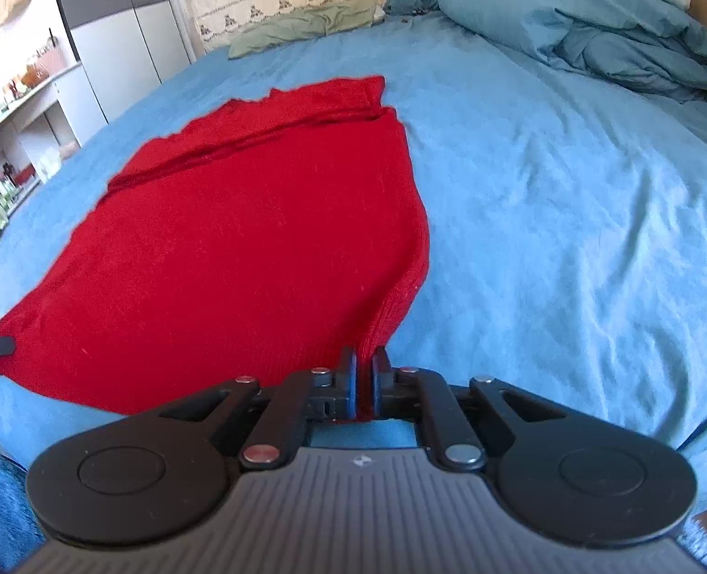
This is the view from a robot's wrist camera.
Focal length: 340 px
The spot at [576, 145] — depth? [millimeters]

about 274 mm

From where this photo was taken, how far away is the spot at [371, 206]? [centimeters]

about 25.3 cm

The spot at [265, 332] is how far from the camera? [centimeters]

about 17.9 cm

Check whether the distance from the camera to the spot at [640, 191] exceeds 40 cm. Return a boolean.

false

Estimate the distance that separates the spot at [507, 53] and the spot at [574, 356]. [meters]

about 0.599 m

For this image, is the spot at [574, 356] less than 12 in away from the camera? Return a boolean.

true

